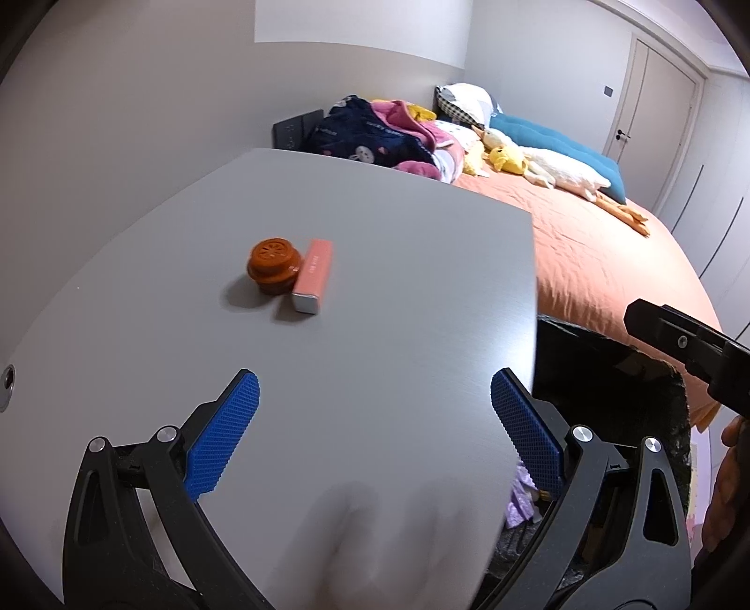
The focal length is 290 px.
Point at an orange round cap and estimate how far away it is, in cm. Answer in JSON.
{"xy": [274, 265], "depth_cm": 20.4}
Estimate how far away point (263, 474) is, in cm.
13.3
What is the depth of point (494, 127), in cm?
150.3
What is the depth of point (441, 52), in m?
1.271
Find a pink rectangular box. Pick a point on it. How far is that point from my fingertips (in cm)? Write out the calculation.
Where the fingertips would meet: pixel (377, 373), depth ≈ 13.1 cm
Pink rectangular box: pixel (313, 275), depth ≈ 21.7 cm
Ahead = object depth − fingertip depth = 21.7 − 13.1 = 8.6 cm
Right of the fingertips ≈ -4.9 cm
Down from the fingertips ≈ -5.2 cm
Distance = √(ahead² + right² + down²) = √(8.6² + (-4.9)² + (-5.2)²) = 11.2 cm
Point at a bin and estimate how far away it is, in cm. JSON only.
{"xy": [609, 347], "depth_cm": 33.5}
